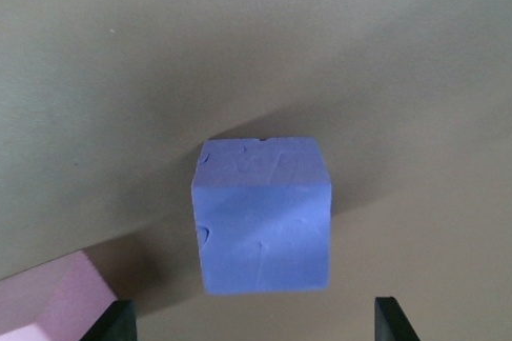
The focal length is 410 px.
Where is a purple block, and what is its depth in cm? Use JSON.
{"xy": [261, 191], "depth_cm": 17.9}
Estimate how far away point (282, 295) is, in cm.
27.3
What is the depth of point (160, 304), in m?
0.27
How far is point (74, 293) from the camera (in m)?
0.23
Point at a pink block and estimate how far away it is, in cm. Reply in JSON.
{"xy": [39, 311], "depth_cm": 21.0}
